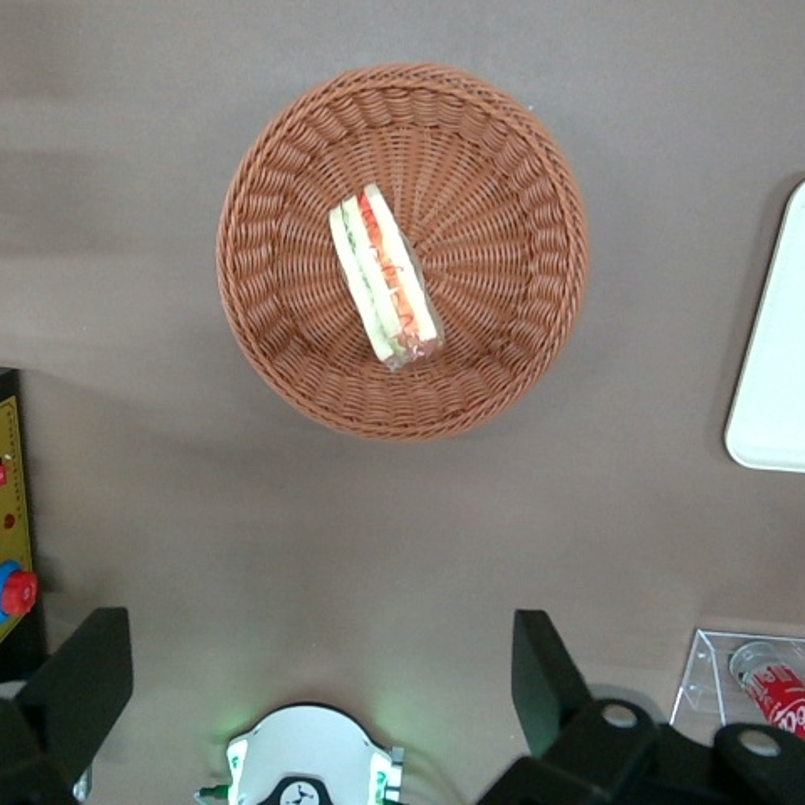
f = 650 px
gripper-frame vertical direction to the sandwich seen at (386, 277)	up
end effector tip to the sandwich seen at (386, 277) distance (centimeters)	34.8
